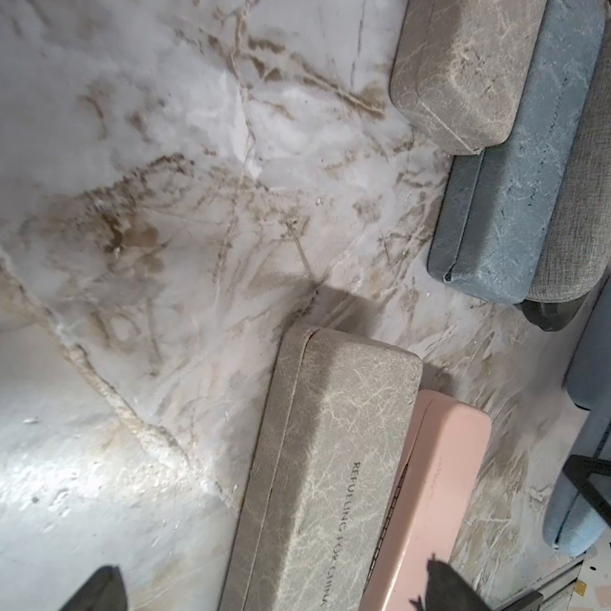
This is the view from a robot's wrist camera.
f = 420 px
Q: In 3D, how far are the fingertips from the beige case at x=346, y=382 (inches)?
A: 3.5 in
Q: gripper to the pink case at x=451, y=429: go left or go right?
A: right
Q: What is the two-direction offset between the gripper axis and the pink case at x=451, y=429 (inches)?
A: 4.0 in to the right; 2.4 in down
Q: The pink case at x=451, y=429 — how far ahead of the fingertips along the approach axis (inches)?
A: 5.3 in
